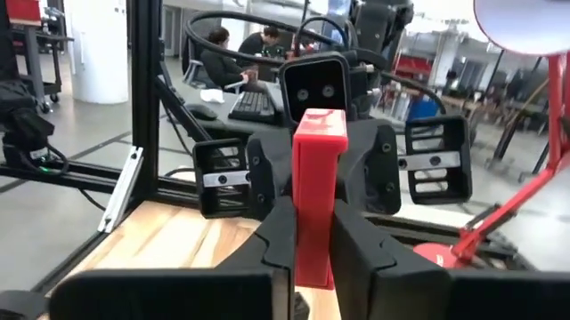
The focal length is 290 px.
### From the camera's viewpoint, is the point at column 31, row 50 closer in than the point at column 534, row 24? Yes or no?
No.

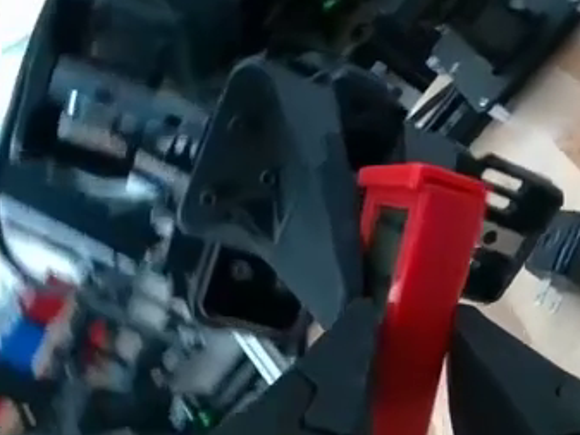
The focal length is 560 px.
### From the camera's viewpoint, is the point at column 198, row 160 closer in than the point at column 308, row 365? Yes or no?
No.

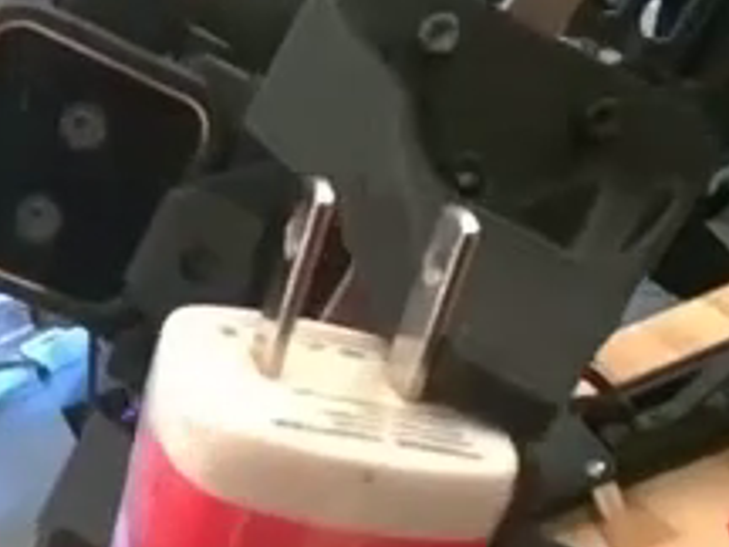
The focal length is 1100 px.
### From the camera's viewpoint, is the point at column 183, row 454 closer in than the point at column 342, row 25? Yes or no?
Yes.

